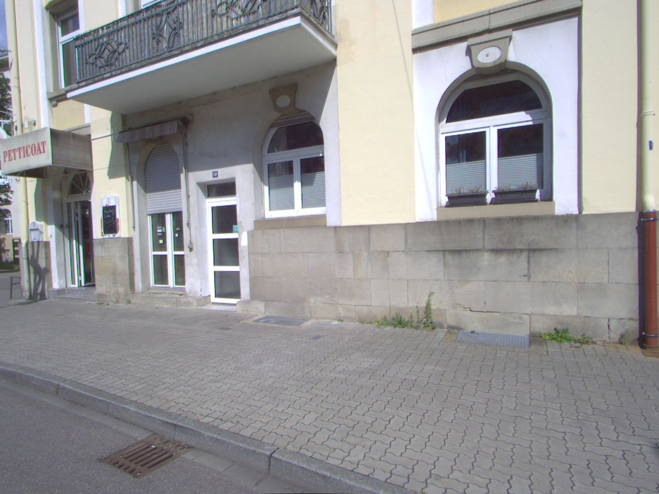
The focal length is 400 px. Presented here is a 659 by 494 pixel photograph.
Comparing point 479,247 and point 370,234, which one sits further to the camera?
point 370,234

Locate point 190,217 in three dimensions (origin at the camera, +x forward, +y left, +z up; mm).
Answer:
(8186, 2858, 592)

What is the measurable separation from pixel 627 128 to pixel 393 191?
289cm

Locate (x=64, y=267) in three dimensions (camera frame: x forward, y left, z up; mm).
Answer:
(10496, 7147, -527)

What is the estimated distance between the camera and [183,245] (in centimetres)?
870

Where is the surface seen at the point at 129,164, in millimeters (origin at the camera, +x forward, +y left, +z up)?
(8898, 4518, 1782)

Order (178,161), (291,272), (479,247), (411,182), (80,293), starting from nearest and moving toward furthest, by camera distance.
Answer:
1. (479,247)
2. (411,182)
3. (291,272)
4. (178,161)
5. (80,293)

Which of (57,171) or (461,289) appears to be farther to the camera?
(57,171)

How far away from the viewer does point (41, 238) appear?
1025 centimetres

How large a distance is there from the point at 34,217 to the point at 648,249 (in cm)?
1298

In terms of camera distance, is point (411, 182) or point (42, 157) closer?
point (411, 182)

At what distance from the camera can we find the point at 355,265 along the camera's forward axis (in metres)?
6.51

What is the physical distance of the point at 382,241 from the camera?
20.7 feet

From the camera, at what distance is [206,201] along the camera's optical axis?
8.35 metres

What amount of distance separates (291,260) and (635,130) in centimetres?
496

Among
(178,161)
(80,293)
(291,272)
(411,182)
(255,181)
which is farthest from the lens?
(80,293)

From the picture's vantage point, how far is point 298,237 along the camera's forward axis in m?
6.93

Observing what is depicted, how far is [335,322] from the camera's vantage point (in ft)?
21.7

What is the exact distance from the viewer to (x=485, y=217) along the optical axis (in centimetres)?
582

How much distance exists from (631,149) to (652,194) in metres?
0.57

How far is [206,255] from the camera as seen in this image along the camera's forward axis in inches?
328

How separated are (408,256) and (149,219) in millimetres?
6165

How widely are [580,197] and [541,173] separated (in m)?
0.67
